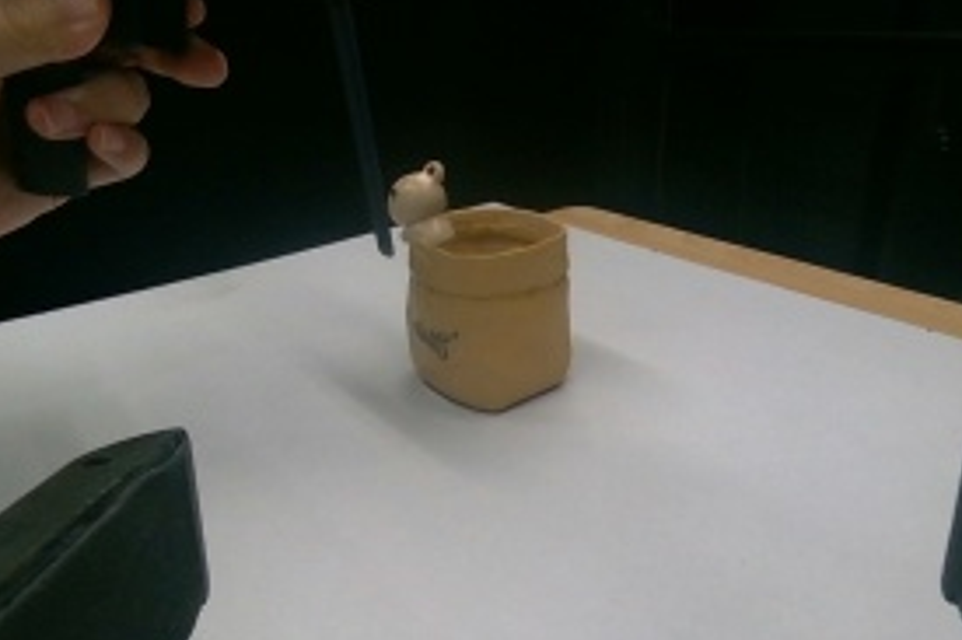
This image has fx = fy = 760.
The tan sack-shaped cup at column 491, row 288 sits 32.9 centimetres from the camera.
The tan sack-shaped cup at column 491, row 288 measures 7.6 centimetres across.
